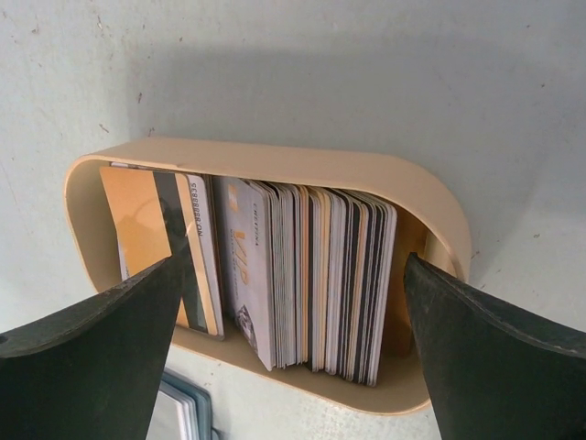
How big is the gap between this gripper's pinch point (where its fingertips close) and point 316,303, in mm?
21

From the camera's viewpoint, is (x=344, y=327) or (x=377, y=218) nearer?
(x=377, y=218)

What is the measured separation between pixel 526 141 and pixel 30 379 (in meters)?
0.152

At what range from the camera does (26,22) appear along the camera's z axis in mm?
218

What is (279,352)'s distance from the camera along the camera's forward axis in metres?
0.171

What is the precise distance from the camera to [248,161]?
0.152 m

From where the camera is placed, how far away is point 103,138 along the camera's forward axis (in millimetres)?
230

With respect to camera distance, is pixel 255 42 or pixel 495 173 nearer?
pixel 495 173

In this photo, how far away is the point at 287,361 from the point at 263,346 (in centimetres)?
1.3

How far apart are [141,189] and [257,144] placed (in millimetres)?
57

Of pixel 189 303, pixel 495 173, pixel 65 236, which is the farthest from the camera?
pixel 65 236

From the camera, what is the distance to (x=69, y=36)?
0.208m

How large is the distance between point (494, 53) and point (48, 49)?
0.227 m

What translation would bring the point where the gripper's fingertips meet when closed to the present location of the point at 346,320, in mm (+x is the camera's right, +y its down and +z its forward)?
(21, 23, 6)

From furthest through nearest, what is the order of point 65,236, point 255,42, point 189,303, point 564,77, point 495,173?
point 65,236 > point 189,303 > point 255,42 > point 495,173 > point 564,77

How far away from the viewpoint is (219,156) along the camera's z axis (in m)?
0.162

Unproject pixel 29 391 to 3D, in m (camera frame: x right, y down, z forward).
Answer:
(-0.042, 0.028, 0.063)

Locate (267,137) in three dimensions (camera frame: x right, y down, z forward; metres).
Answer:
(-0.011, -0.037, 0.181)

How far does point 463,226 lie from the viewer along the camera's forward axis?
0.479ft

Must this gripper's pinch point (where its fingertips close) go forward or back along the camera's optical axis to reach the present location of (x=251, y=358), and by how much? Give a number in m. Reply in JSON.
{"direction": "forward", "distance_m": 0.039}

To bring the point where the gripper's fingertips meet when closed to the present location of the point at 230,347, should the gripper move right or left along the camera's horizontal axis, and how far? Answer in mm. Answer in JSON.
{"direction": "left", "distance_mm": 31}

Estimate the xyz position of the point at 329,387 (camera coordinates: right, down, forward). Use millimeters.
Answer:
(16, 73, 172)

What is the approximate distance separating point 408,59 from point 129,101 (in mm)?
145

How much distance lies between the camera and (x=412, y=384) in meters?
0.158

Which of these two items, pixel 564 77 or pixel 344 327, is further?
pixel 344 327

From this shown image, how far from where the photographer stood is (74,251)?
0.966 ft

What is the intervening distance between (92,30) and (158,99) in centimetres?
4.9
